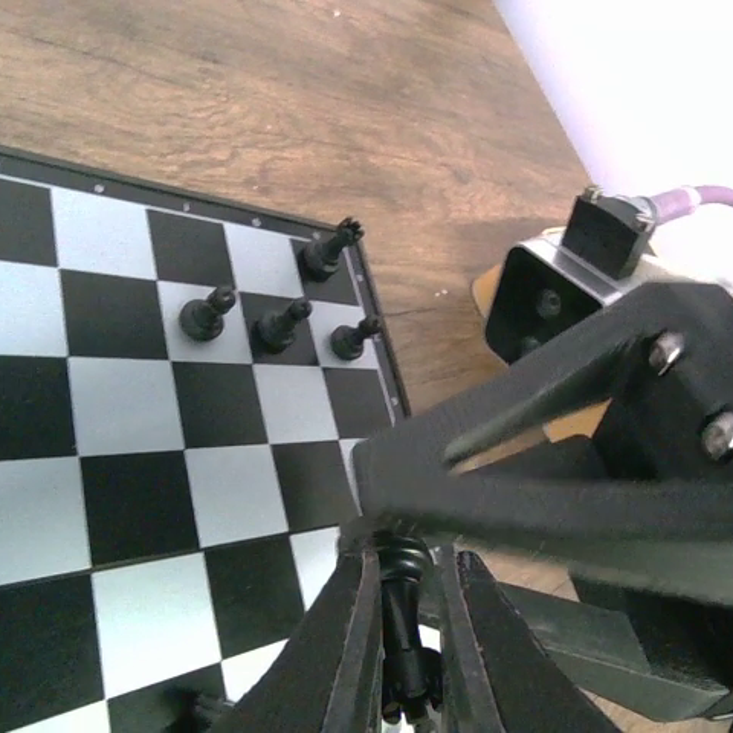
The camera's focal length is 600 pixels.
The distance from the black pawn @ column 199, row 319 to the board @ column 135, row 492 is 63 mm.
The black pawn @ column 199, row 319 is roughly 13 mm across.
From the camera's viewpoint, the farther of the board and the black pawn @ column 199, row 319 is the black pawn.
